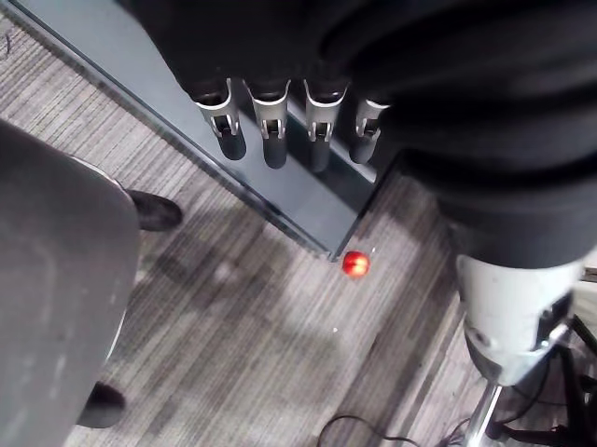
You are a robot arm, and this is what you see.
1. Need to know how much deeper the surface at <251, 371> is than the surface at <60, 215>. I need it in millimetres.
Roughly 467 mm farther from the camera.
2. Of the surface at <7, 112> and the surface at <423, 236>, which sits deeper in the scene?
The farther one is the surface at <423, 236>.
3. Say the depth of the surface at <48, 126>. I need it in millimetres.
It's roughly 490 mm from the lens.
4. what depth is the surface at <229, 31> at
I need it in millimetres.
Somewhere near 67 mm.
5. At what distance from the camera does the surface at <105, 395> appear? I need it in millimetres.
Approximately 517 mm.
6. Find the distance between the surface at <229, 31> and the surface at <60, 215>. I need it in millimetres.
It's about 145 mm.
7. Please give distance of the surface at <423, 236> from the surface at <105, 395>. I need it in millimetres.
It comes to 787 mm.
